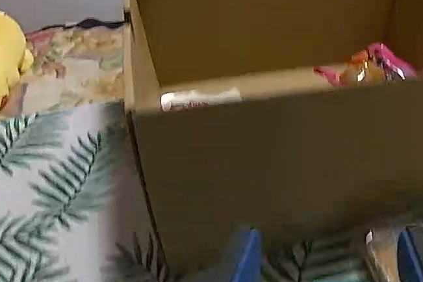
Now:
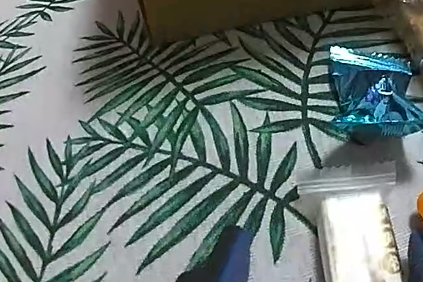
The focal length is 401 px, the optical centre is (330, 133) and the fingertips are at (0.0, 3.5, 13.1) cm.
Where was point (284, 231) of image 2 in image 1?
out of view
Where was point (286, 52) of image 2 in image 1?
out of view
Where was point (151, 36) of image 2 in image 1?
[167, 264]
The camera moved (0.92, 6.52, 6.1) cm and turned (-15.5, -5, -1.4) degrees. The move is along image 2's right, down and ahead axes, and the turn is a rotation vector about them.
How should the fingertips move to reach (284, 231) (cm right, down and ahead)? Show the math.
Same point in image 1: out of view, so can't triangulate
Depth by eye ≈ 13.2 cm
Right of the camera = (x - centre x) × depth / focal length = (284 - 330) × 13.2 / 401 = -1.5 cm
Down from the camera = (y - centre y) × depth / focal length = (231 - 133) × 13.2 / 401 = 3.2 cm
From the fingertips = (right, down, depth) - fingertips = (-1.5, 3.2, 13.2) - (0.0, 3.5, 13.1) = (-1.5, -0.3, 0.1) cm
Between the fingers? yes
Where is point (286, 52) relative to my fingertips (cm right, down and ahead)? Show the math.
Same point in image 1: out of view, so can't triangulate
Depth by eye ≈ 18.6 cm
Right of the camera = (x - centre x) × depth / focal length = (286 - 330) × 18.6 / 401 = -2.0 cm
Down from the camera = (y - centre y) × depth / focal length = (52 - 133) × 18.6 / 401 = -3.8 cm
From the fingertips = (right, down, depth) - fingertips = (-2.0, -3.8, 18.6) - (0.0, 3.5, 13.1) = (-2.0, -7.3, 5.5) cm
Between the fingers? no
